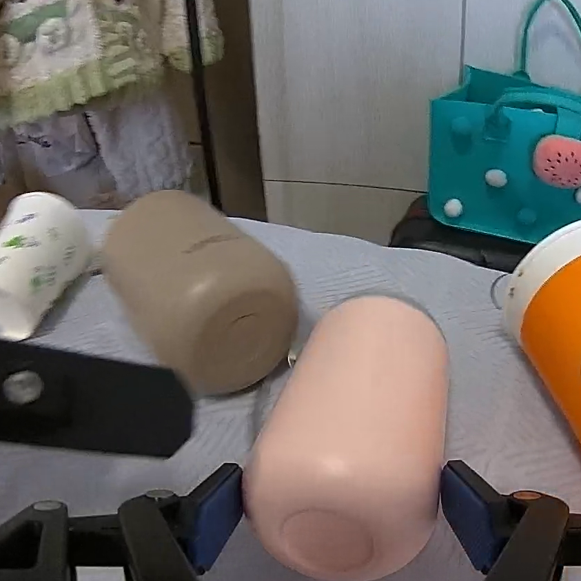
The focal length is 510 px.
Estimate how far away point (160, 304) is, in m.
0.217
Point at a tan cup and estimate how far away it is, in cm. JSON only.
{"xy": [205, 295], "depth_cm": 20.7}
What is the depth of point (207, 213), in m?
0.244
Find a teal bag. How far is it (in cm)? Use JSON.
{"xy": [526, 158], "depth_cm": 57.8}
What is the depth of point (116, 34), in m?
0.560
